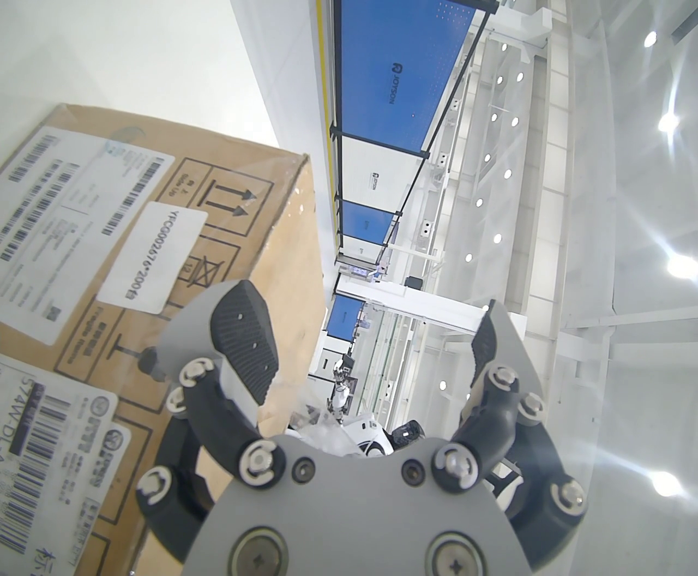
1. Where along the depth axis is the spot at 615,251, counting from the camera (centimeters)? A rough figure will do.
358
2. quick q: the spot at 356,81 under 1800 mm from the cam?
no
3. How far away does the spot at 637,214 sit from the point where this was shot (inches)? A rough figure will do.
130
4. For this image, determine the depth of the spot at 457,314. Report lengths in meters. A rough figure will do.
5.65
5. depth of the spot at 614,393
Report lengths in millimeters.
3246
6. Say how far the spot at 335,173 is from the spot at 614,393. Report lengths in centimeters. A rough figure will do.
486
